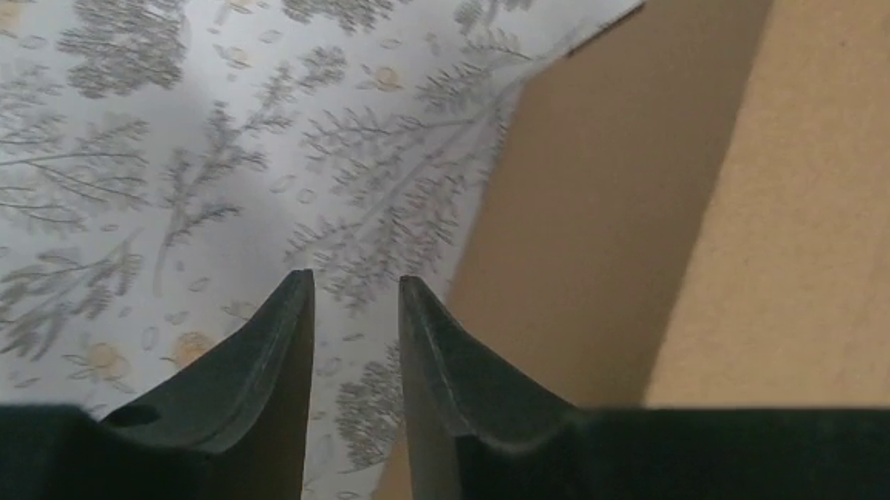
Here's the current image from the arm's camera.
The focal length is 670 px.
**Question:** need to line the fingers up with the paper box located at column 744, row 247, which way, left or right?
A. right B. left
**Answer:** A

